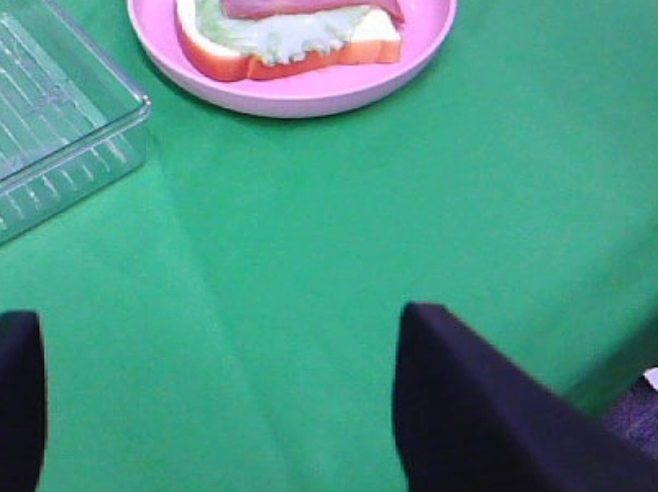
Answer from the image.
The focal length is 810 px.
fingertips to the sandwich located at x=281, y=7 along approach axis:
408 millimetres
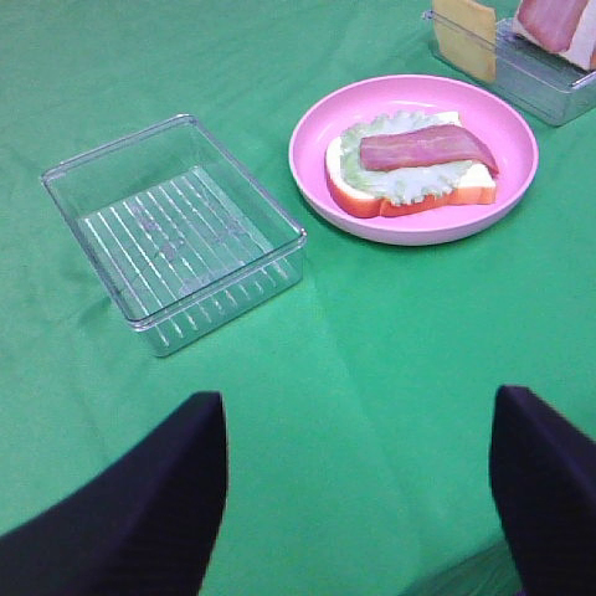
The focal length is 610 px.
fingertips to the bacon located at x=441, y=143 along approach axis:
419 millimetres
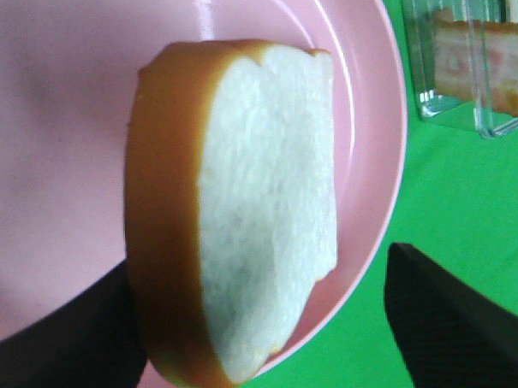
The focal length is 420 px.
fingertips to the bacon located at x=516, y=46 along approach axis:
99 millimetres
